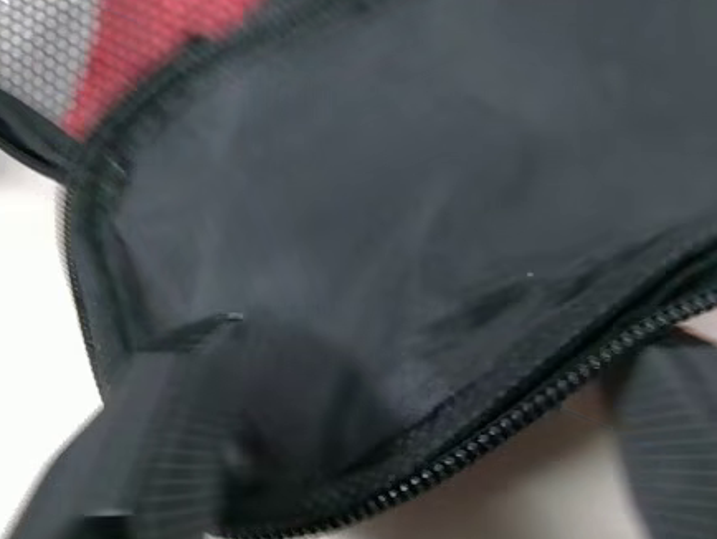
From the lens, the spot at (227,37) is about 15cm away.
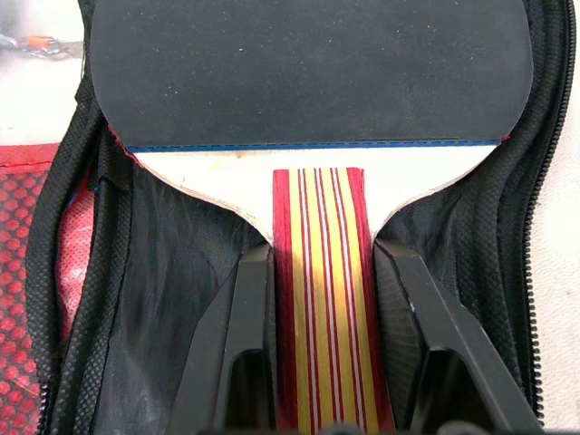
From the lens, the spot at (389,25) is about 12cm away.
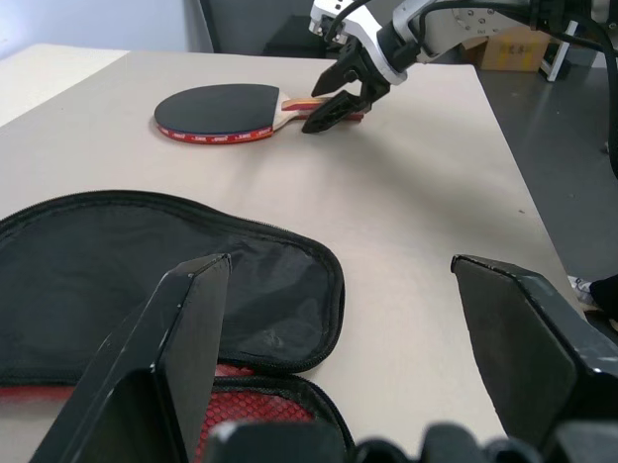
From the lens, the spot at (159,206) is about 33cm away.
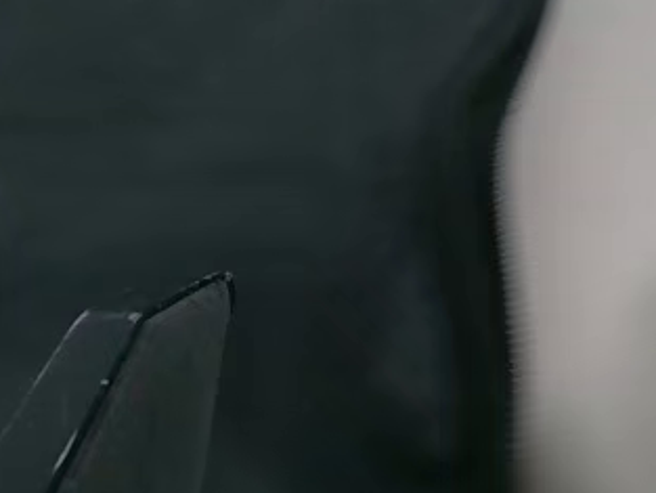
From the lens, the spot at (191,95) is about 20cm away.
